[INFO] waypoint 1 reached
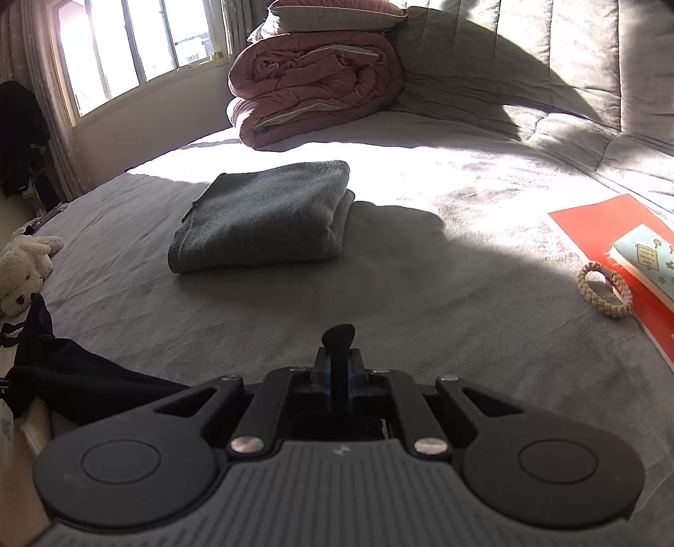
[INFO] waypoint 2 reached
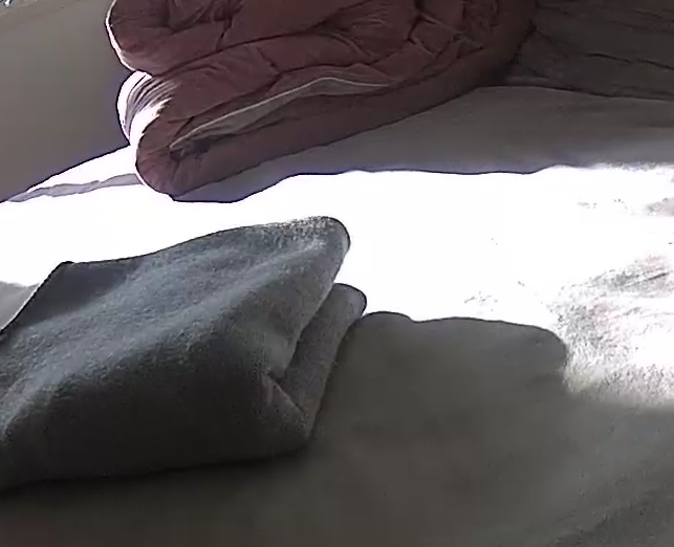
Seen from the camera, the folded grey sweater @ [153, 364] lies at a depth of 29.3 centimetres.
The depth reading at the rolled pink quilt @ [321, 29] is 89.5 centimetres.
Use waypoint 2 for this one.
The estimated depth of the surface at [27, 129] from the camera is 237.0 centimetres.
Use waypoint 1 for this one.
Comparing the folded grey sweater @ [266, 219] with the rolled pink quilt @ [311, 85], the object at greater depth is the rolled pink quilt.
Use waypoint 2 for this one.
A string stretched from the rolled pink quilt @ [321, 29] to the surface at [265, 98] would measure 11.1 centimetres.
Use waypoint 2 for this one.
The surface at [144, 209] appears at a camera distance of 84.4 centimetres.
